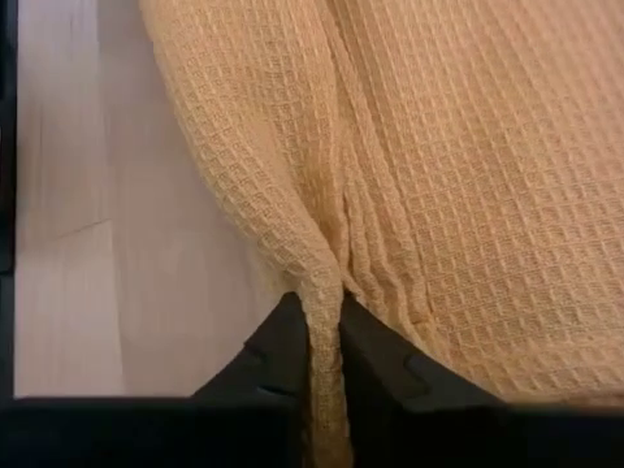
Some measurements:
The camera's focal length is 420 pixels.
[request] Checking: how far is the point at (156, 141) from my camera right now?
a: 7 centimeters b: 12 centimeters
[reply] b
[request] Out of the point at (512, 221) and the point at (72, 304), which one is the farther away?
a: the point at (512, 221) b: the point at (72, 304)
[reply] b
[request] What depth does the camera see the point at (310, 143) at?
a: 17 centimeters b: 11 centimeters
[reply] b
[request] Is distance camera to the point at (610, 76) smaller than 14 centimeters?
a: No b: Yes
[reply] b
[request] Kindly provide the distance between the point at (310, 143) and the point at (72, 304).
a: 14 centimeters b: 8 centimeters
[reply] b
